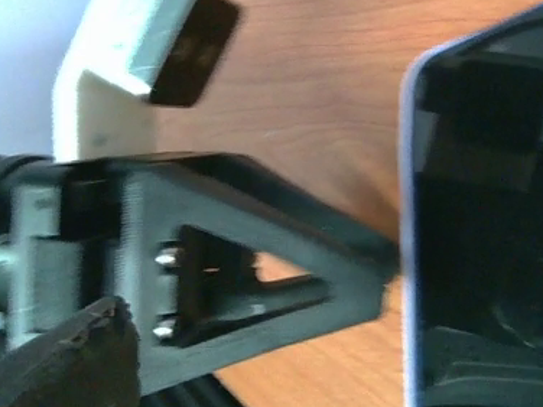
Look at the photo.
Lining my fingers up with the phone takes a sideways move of 1.9 in to the right.
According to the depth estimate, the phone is 6.2 in from the camera.
